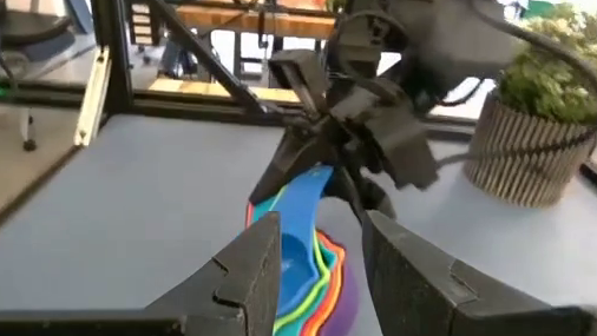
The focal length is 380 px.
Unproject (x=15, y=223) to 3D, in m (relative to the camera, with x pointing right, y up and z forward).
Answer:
(-0.274, -0.054, 0.371)

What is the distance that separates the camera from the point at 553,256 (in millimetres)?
386

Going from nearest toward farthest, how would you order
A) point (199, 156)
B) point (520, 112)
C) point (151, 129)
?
1. point (520, 112)
2. point (199, 156)
3. point (151, 129)

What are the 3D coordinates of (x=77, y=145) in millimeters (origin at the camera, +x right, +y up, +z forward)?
(-297, 30, 516)

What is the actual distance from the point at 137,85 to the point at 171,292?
644 millimetres

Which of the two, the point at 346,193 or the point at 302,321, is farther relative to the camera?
the point at 346,193

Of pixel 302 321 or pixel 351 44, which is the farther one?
pixel 351 44

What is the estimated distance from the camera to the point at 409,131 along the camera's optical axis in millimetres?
262

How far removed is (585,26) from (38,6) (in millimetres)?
2789

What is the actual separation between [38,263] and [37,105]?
40.2cm

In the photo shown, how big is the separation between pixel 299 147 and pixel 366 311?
0.143 m

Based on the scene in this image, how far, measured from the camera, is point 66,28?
2136 millimetres

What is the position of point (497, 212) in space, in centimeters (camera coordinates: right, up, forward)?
(22.9, -5.2, 44.6)

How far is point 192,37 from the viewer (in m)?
0.561

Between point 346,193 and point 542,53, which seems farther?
point 542,53

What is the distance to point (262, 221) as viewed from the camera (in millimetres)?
99

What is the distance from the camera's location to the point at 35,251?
342 mm

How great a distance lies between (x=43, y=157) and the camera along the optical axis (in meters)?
2.049

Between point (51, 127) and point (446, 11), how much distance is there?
8.646 feet

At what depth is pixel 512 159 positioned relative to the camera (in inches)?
17.63

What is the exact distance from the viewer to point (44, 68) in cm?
207.3

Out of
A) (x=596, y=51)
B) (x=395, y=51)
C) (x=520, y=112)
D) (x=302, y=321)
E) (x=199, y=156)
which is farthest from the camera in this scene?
(x=199, y=156)

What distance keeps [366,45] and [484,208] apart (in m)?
0.259
